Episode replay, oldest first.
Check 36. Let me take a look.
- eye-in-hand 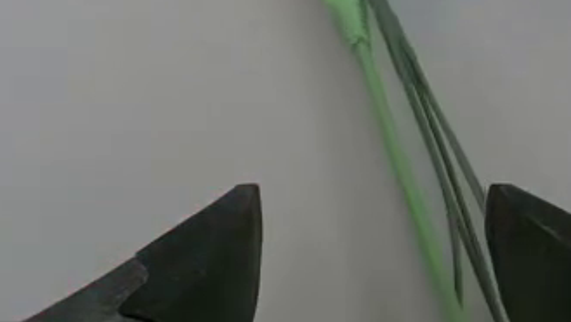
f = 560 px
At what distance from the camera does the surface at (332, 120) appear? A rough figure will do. Estimated at 19 cm.
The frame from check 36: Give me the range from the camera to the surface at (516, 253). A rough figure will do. About 9 cm.
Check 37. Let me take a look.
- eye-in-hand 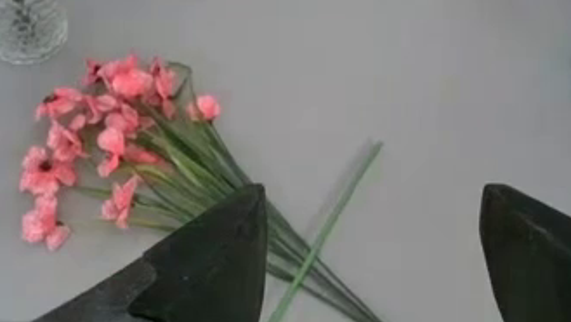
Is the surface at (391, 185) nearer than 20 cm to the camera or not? No
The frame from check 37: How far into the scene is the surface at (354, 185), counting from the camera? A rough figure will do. Depth: 44 cm.
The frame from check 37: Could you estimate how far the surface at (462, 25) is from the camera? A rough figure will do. Around 53 cm.
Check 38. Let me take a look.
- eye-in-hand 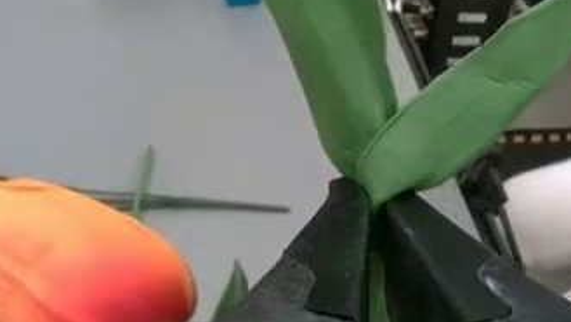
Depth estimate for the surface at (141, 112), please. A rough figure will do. 56 cm or so.
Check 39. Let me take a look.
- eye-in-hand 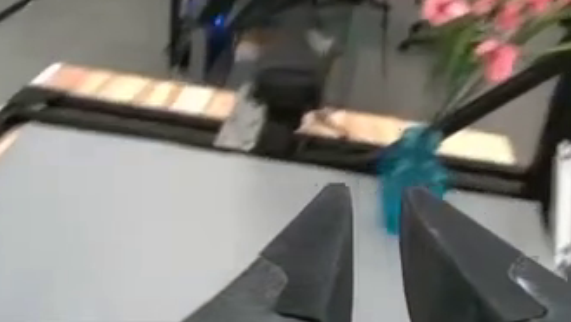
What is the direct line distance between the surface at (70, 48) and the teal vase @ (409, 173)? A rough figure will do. approx 270 cm
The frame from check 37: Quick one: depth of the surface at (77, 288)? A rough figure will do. That's 37 cm.
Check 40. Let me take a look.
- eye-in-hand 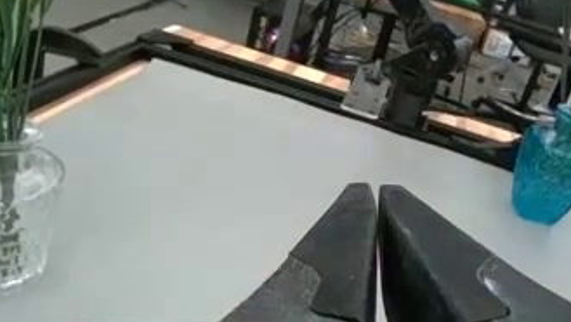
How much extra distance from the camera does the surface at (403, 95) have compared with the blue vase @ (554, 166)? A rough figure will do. 14 cm, approximately.
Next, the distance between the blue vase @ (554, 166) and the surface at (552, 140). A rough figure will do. I'd say 3 cm.
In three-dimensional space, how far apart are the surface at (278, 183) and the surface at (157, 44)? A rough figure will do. Estimated: 36 cm.
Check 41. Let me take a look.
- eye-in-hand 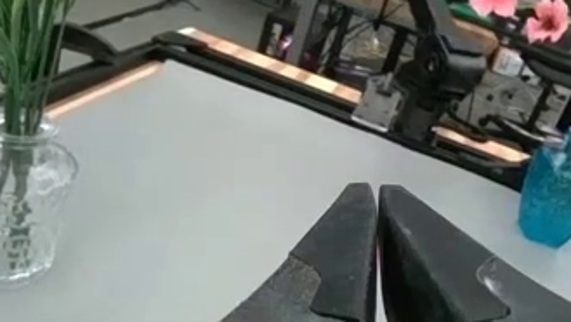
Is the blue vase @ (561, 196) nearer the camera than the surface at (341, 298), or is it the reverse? The surface at (341, 298).
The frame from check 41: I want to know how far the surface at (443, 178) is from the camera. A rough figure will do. Around 68 cm.
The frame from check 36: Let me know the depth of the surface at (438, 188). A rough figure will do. Close to 18 cm.
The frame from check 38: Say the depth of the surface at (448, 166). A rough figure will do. About 11 cm from the camera.
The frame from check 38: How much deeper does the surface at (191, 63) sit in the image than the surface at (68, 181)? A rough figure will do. That's about 13 cm.
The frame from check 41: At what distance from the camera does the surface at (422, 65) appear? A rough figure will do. Roughly 70 cm from the viewpoint.
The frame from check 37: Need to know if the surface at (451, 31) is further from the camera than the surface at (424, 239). Yes
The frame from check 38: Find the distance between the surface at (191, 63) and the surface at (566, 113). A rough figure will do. That's roughly 177 cm.
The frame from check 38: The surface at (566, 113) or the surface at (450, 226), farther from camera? It would be the surface at (566, 113).
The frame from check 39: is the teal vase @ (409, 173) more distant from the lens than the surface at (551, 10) Yes
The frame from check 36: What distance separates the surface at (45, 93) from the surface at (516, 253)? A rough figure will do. About 15 cm apart.
